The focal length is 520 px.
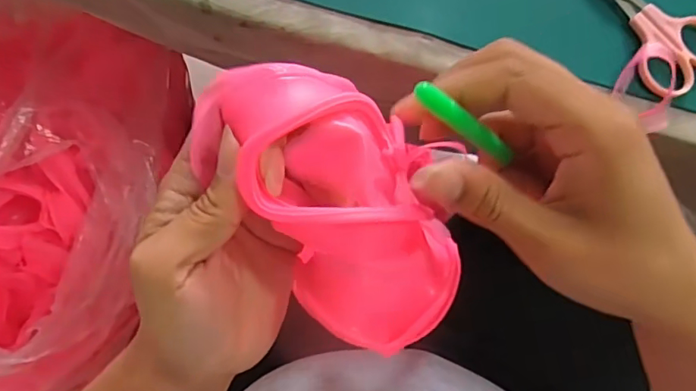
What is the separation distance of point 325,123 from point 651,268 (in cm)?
13.4

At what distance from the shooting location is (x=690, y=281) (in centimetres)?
19.9

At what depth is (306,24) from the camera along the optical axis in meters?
0.330

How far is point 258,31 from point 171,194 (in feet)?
0.564

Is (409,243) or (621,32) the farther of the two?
(621,32)

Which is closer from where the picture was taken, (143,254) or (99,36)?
(143,254)

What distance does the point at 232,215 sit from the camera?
0.629 ft

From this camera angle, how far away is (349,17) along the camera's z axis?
329 millimetres

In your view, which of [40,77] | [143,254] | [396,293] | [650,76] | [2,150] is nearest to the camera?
[143,254]

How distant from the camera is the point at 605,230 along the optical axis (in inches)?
7.59

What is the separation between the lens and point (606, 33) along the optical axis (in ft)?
1.073

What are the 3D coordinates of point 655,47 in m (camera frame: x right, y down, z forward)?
(0.187, -0.090, 0.318)

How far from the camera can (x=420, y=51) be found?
0.324 m

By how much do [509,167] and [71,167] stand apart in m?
0.449

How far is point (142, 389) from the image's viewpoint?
22.2cm

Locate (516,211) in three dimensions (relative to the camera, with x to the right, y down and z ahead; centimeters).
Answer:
(6.4, 0.6, 19.8)

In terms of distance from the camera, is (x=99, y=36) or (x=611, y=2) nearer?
(x=611, y=2)

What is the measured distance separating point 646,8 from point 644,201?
0.196 m

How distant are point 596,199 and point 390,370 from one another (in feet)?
0.701

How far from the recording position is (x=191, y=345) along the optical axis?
19.7 cm

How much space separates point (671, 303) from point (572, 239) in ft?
0.156

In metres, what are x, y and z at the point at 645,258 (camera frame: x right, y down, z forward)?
(0.111, 0.023, 0.195)

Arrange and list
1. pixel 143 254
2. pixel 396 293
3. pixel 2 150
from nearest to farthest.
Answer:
1. pixel 143 254
2. pixel 396 293
3. pixel 2 150
